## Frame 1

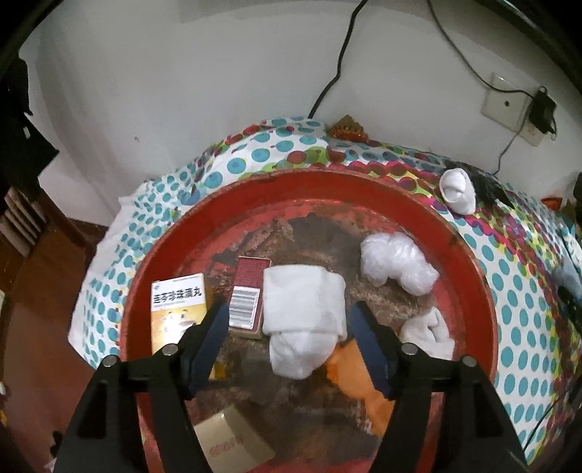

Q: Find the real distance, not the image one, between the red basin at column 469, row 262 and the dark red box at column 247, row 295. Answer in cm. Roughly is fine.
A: ~20cm
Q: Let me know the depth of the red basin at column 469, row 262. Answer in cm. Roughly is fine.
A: ~16cm
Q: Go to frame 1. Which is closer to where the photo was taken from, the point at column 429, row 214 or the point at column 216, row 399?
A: the point at column 216, row 399
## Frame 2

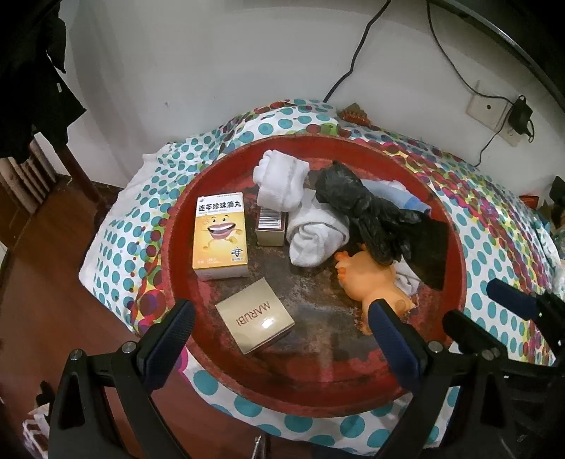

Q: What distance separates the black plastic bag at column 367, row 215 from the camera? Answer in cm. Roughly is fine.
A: ~16cm
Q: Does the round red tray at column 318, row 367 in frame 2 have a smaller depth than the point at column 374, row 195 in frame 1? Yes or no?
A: yes
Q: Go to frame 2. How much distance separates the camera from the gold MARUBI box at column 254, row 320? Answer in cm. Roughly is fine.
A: ~15cm
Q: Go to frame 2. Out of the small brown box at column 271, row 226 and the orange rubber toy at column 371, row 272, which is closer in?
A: the orange rubber toy
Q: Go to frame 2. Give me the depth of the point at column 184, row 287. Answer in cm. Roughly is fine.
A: ~19cm
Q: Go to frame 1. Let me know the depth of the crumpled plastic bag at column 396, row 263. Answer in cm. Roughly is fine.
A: ~17cm
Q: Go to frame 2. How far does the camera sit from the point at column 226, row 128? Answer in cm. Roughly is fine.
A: ~48cm
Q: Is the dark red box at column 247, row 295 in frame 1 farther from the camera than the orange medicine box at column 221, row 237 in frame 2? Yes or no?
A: no
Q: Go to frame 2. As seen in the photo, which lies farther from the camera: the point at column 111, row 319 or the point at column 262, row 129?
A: the point at column 111, row 319
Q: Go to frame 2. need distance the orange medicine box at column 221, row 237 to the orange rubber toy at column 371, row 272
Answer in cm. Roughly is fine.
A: ~14cm
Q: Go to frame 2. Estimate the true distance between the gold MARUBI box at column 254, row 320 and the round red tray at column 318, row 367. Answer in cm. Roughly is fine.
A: ~8cm
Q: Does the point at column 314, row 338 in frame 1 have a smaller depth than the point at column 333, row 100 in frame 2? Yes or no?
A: yes
